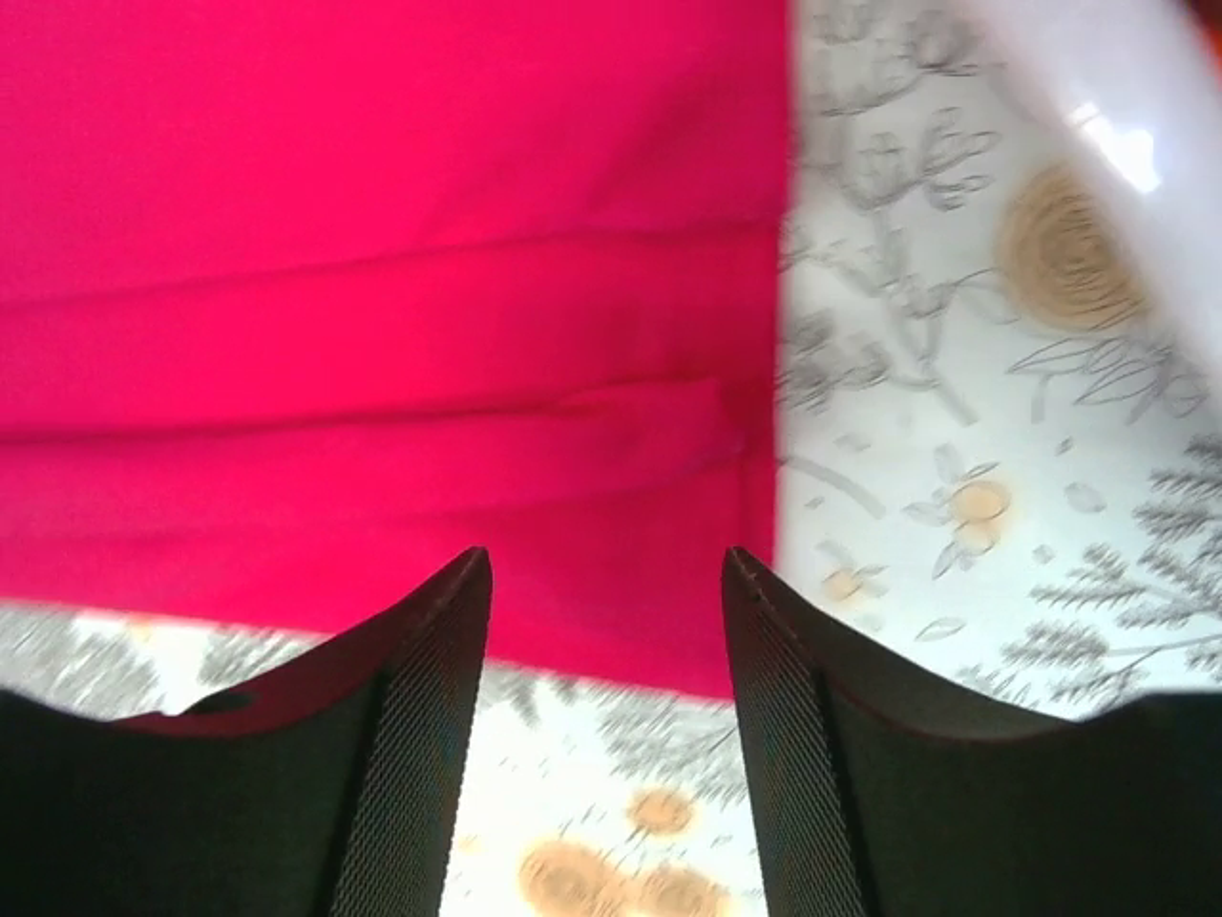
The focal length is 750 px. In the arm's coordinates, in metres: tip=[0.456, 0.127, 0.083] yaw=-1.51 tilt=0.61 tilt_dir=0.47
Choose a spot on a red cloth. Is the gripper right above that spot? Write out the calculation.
Red cloth: at (384, 285)
Where the gripper would land: (664, 470)
Error right in the picture ~ -0.081 m
Error up in the picture ~ 0.047 m
Picture right, in the arm's axes = (cos(yaw), sin(yaw)) = (cos(-1.51), sin(-1.51)) = (0.061, -0.998)
Picture up, in the arm's axes = (-sin(yaw), cos(yaw)) = (0.998, 0.061)
Move = error right * picture right + error up * picture up = -0.081 * (0.061, -0.998) + 0.047 * (0.998, 0.061) = (0.042, 0.084) m
Goal = tip + move = (0.456, 0.127) + (0.042, 0.084) = (0.498, 0.211) m
Distance to move = sqrt(0.042**2 + 0.084**2) = 0.094 m
Lined up (within 0.02 m)? 0.094 >= 0.02, so no
